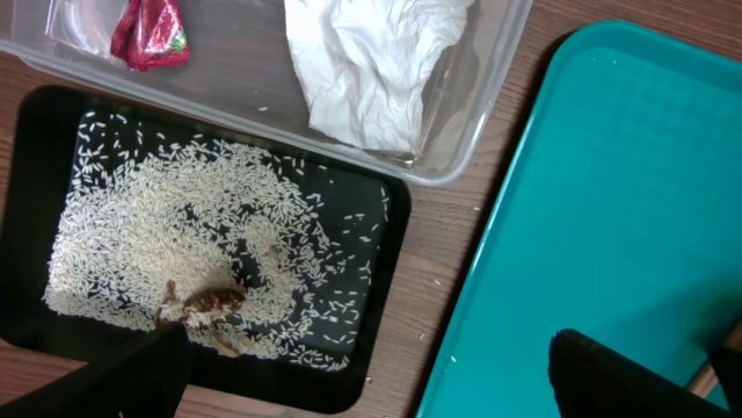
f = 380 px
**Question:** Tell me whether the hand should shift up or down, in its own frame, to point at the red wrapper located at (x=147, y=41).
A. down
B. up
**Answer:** B

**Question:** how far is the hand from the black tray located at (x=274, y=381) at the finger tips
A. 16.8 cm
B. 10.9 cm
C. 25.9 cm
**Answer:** C

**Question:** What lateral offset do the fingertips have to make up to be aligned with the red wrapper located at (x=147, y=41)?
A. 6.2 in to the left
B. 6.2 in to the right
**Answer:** A

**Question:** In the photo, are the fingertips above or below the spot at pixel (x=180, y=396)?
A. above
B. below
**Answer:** A

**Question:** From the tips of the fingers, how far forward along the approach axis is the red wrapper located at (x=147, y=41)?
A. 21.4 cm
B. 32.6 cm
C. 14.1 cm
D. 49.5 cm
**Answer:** A

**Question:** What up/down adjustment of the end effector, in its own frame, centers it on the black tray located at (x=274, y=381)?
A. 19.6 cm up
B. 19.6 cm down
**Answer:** B

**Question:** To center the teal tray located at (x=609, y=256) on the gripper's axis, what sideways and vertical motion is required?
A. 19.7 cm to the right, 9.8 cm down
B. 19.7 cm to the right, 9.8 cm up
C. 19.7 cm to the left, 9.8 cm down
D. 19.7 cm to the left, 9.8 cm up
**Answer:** A

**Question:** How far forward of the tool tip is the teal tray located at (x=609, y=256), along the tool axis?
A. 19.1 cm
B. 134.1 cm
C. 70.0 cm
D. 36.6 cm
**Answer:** A

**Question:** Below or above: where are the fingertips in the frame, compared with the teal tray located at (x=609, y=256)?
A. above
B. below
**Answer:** B

